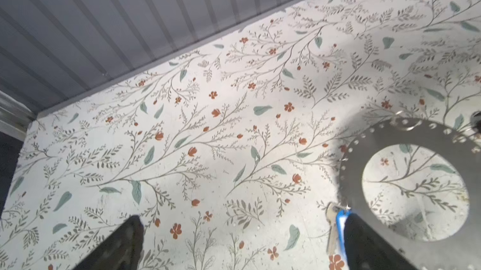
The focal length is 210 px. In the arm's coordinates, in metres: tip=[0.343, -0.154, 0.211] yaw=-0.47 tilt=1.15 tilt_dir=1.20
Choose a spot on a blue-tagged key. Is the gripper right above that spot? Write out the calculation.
Blue-tagged key: pixel (333, 233)
Where the gripper would land: (277, 263)
Error right in the image ~ 0.069 m
Error up in the image ~ 0.026 m
Image right, in the arm's axes = (cos(yaw), sin(yaw)) = (cos(-0.47), sin(-0.47)) = (0.892, -0.453)
Image up, in the arm's axes = (-sin(yaw), cos(yaw)) = (0.453, 0.892)
Move = error right * image right + error up * image up = 0.069 * (0.892, -0.453) + 0.026 * (0.453, 0.892) = (0.073, -0.008) m
Goal = tip + move = (0.343, -0.154) + (0.073, -0.008) = (0.416, -0.162) m
Distance to move = sqrt(0.073**2 + (-0.008)**2) = 0.073 m
Lined up (within 0.02 m)? 0.073 >= 0.02, so no
